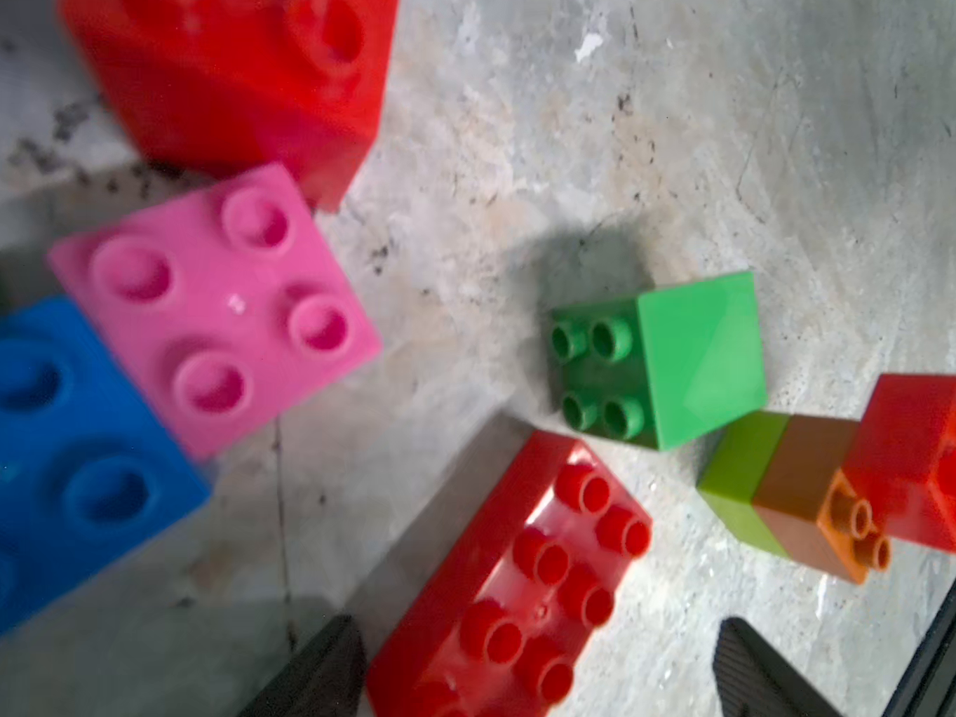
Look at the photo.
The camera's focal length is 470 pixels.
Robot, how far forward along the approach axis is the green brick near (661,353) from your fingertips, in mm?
30 mm.

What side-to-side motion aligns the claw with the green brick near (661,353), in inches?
1 in to the right.

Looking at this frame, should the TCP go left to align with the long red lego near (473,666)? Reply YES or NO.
YES.

